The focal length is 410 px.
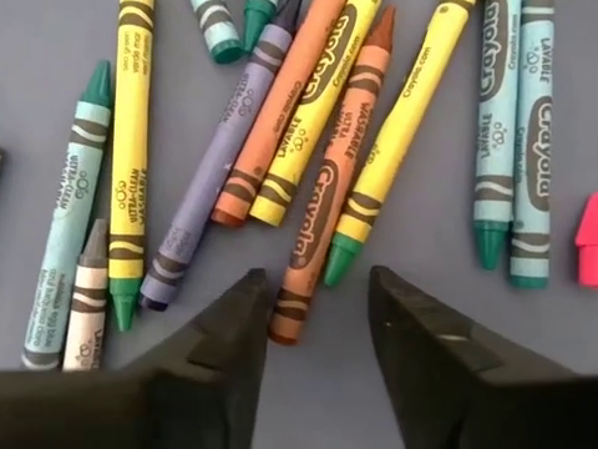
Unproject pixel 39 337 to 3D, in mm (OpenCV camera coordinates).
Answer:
(-67, 29, 102)

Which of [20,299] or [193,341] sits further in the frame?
[20,299]

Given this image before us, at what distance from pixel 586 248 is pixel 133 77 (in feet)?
0.410

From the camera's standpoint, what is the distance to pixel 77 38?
0.108 meters

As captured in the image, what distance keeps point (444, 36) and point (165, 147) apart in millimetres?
78

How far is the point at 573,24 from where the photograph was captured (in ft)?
0.366

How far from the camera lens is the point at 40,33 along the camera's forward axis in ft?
0.353

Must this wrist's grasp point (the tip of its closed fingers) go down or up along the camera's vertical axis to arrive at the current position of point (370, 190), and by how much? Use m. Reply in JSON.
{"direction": "up", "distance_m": 0.026}

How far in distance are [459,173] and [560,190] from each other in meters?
0.028

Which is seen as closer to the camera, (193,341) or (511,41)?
(193,341)

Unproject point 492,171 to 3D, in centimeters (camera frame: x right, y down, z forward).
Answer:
(4.9, -1.4, 10.5)

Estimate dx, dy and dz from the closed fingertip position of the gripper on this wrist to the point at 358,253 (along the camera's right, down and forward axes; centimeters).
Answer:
(1.0, -1.0, 0.1)

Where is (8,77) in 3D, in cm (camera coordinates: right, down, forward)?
(-8.0, -4.0, 10.7)

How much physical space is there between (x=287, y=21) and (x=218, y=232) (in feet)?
0.192

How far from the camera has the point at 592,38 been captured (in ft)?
0.366

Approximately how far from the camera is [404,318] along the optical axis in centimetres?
8.3

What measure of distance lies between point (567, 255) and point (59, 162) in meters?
0.140

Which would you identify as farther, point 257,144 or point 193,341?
point 257,144

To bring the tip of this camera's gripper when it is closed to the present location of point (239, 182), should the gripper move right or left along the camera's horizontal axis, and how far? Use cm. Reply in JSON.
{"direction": "left", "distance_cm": 2.1}

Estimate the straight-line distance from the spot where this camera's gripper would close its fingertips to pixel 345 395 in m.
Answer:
0.029

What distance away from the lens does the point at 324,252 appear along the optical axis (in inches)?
4.15

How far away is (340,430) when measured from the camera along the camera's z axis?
0.111 meters

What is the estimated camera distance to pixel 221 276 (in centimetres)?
11.0

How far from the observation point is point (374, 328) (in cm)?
10.1

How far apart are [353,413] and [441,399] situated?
48mm
